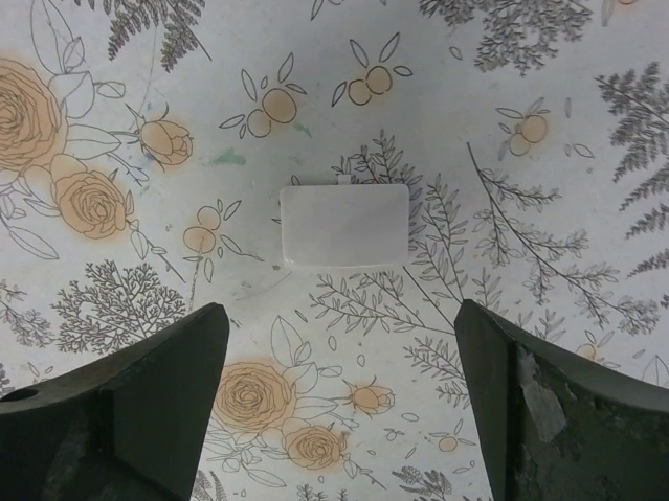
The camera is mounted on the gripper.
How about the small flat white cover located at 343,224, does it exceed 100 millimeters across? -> No
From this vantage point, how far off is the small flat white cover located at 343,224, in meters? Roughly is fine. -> 0.17 meters
